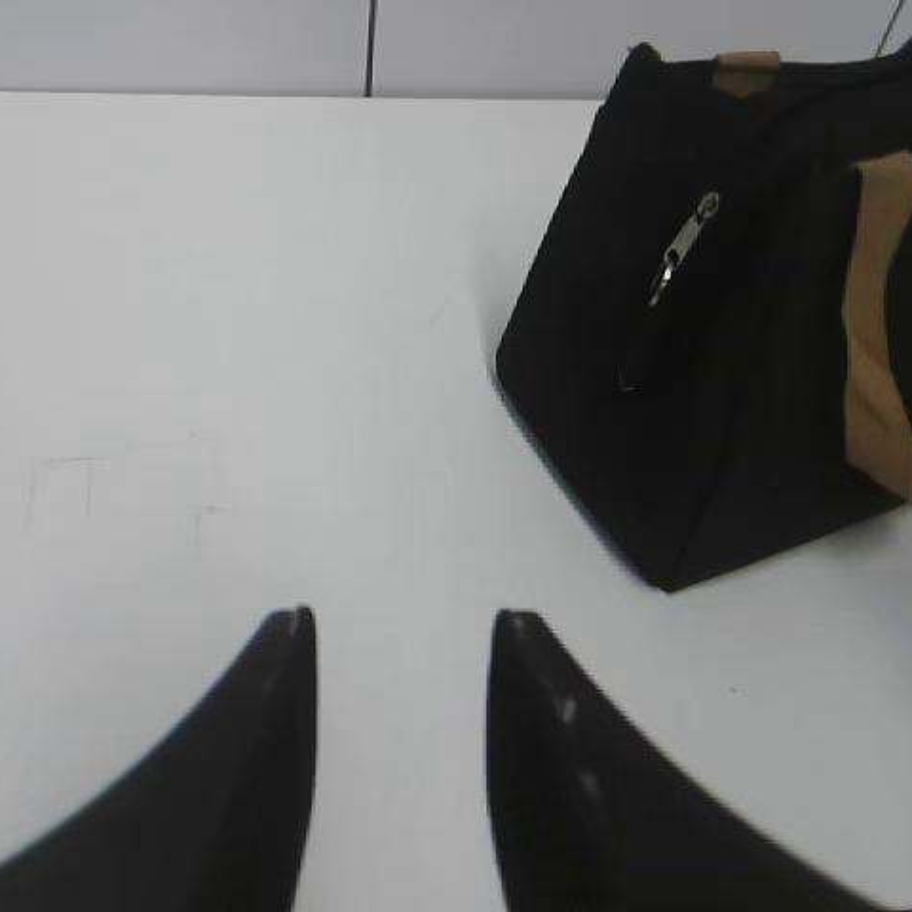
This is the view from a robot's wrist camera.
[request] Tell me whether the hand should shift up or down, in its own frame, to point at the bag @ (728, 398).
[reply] down
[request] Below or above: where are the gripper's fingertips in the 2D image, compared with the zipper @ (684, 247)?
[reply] below
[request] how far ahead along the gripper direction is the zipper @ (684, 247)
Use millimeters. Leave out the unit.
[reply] 246
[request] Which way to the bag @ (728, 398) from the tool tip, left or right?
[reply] right
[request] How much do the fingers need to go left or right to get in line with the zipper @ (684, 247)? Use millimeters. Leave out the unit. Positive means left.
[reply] -105
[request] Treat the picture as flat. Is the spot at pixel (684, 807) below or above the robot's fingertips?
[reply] below
